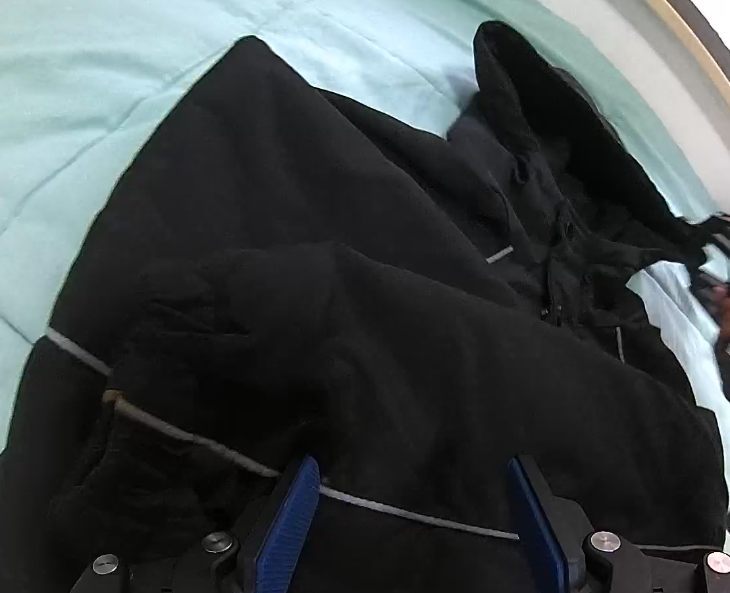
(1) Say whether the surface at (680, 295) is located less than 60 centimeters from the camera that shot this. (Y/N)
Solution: Y
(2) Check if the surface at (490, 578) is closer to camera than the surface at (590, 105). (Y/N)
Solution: Y
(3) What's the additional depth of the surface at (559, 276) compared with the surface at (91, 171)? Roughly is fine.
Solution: 7 centimeters
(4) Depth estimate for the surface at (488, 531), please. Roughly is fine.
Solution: 14 centimeters
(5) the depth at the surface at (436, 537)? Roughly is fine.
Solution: 13 centimeters
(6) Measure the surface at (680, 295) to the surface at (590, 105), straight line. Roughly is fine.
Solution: 27 centimeters
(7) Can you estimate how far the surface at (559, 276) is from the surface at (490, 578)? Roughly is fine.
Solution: 17 centimeters
